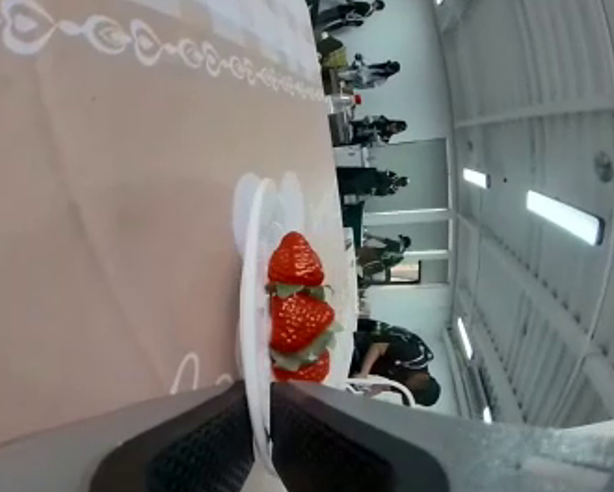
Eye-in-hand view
- Between the surface at (213,185) and the surface at (80,213), what's the distance?
- 2.8in
- Between the surface at (276,64) and the strawberries located at (298,315), what's the distance?
- 8.6in
- Between the surface at (186,314) and the surface at (477,379), what's the distance?
- 223.4in
- Between the surface at (159,312) and the surface at (492,343), what's the distance?
- 216.3in
- Depth estimate for the strawberries located at (298,315), please.
- Depth: 5.6in.
- Which sits closer to the camera, the surface at (492,343) or the surface at (213,185), in this frame?
- The surface at (213,185) is the nearer one.
- Tell me whether the surface at (159,312) is closer to the camera than the surface at (80,213). Answer yes or no.
- no
- Between the surface at (477,379) and the surface at (276,64), which is at greater depth?
- The surface at (477,379) lies farther out.
